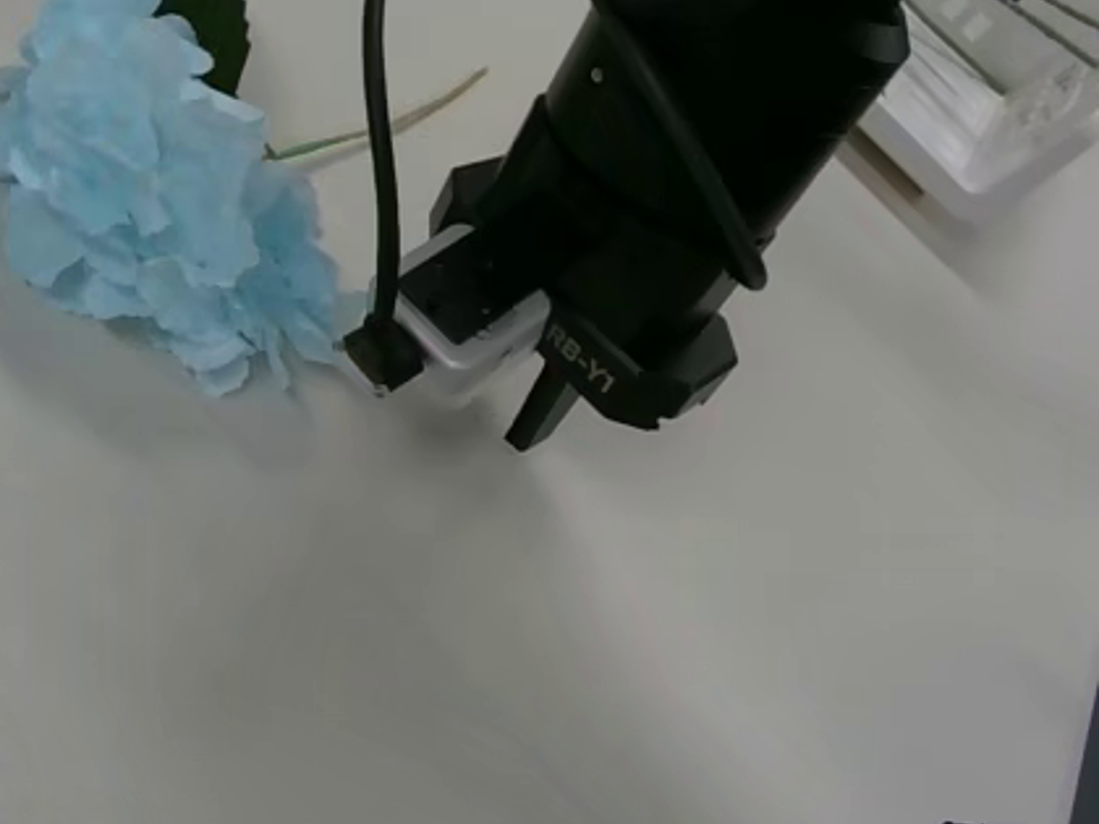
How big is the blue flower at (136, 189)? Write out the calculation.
True size ≈ 13.8 cm
Edges: (32, 29), (250, 362)
Size in the image = √((250 − 32)² + (362 − 29)²) = 398 px
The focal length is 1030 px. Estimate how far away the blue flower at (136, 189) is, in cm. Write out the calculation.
Distance from the camera = focal length × true size / size in the image = 1030 × 13.8 / 398 = 35.7 cm
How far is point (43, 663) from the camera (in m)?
0.309
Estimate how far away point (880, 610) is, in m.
0.484
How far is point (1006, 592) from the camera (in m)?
0.534
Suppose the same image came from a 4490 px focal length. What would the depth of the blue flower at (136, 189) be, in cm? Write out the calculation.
Distance from the camera = focal length × true size / size in the image = 4490 × 13.8 / 398 = 155.7 cm
